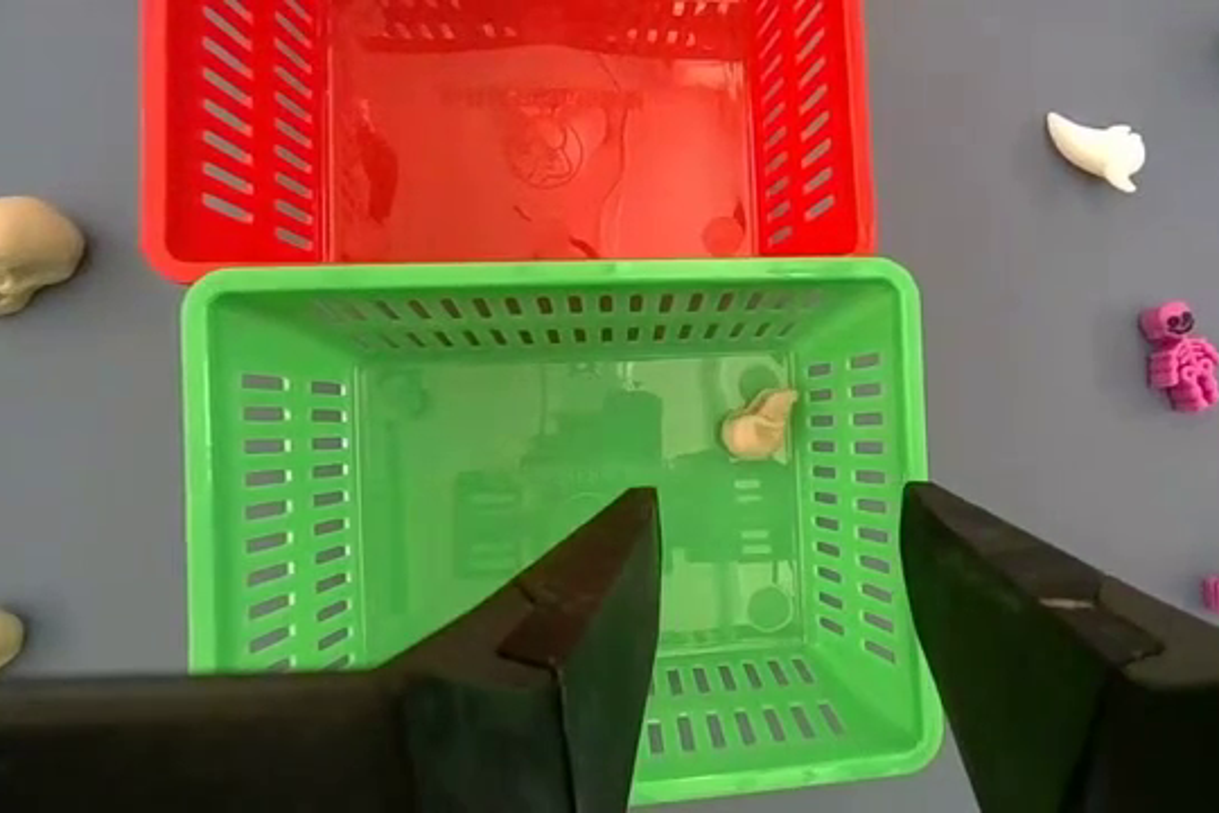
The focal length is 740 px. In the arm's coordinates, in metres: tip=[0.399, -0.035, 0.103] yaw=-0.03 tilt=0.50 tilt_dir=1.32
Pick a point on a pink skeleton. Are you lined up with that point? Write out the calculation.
Pink skeleton: pixel (1186, 362)
Where the gripper would land: (701, 515)
Offset right in the image ≈ 0.150 m
Offset up in the image ≈ 0.047 m
Image right, in the arm's axes = (cos(yaw), sin(yaw)) = (cos(-0.03), sin(-0.03)) = (1.000, -0.030)
Image up, in the arm's axes = (-sin(yaw), cos(yaw)) = (0.030, 1.000)
Move = offset right * image right + offset up * image up = 0.150 * (1.000, -0.030) + 0.047 * (0.030, 1.000) = (0.151, 0.043) m
New position = tip + move = (0.399, -0.035) + (0.151, 0.043) = (0.550, 0.008) m
Distance to move = sqrt(0.151^2 + 0.043^2) = 0.157 m
Lined up (within 0.02 m)? 0.157 >= 0.02, so no
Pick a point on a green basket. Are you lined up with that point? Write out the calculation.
Green basket: pixel (432, 405)
Where the gripper would land: (701, 515)
Offset right in the image ≈ -0.076 m
Offset up in the image ≈ 0.030 m
Image right, in the arm's axes = (cos(yaw), sin(yaw)) = (cos(-0.03), sin(-0.03)) = (1.000, -0.030)
Image up, in the arm's axes = (-sin(yaw), cos(yaw)) = (0.030, 1.000)
Move = offset right * image right + offset up * image up = -0.076 * (1.000, -0.030) + 0.030 * (0.030, 1.000) = (-0.075, 0.032) m
New position = tip + move = (0.399, -0.035) + (-0.075, 0.032) = (0.324, -0.003) m
Distance to move = sqrt((-0.075)^2 + 0.032^2) = 0.082 m
Lined up (within 0.02 m)? 0.082 >= 0.02, so no
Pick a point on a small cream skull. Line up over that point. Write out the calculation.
Small cream skull: pixel (37, 240)
Where the gripper would land: (701, 515)
Offset right in the image ≈ -0.168 m
Offset up in the image ≈ 0.068 m
Image right, in the arm's axes = (cos(yaw), sin(yaw)) = (cos(-0.03), sin(-0.03)) = (1.000, -0.030)
Image up, in the arm's axes = (-sin(yaw), cos(yaw)) = (0.030, 1.000)
Move = offset right * image right + offset up * image up = -0.168 * (1.000, -0.030) + 0.068 * (0.030, 1.000) = (-0.166, 0.073) m
New position = tip + move = (0.399, -0.035) + (-0.166, 0.073) = (0.233, 0.038) m
Distance to move = sqrt((-0.166)^2 + 0.073^2) = 0.181 m
Lined up already (within 0.02 m)? 0.181 >= 0.02, so no
